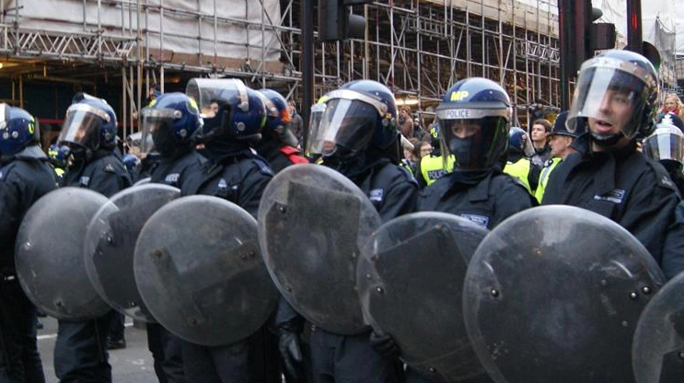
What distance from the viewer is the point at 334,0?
26.5 feet

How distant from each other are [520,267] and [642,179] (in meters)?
0.70

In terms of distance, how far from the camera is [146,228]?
4.99 m

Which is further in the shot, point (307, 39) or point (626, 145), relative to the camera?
point (307, 39)

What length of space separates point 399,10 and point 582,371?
19968 mm

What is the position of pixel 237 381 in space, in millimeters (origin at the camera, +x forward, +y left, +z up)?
(5166, 501, -902)

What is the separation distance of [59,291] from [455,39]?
21964mm

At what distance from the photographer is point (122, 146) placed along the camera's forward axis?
17.4 meters

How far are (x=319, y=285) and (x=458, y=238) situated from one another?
726mm

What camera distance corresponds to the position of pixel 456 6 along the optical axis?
83.5 feet

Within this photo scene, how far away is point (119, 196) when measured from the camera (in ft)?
17.8

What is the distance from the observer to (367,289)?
406 centimetres

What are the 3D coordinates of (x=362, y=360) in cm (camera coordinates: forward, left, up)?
(440, -8, -67)

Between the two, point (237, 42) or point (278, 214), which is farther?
point (237, 42)

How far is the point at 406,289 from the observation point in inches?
156

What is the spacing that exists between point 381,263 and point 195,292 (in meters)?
1.26

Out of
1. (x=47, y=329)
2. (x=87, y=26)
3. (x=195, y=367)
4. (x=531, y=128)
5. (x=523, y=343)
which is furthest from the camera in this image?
(x=87, y=26)

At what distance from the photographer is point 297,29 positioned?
20685 mm

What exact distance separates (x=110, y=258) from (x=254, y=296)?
2.69ft

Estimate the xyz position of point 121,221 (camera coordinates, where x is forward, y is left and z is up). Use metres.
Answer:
(5.35, 1.10, -0.15)

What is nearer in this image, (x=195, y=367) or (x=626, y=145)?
(x=626, y=145)

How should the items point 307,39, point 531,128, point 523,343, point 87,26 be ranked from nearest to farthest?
1. point 523,343
2. point 307,39
3. point 531,128
4. point 87,26

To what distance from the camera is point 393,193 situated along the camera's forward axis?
4.64 metres
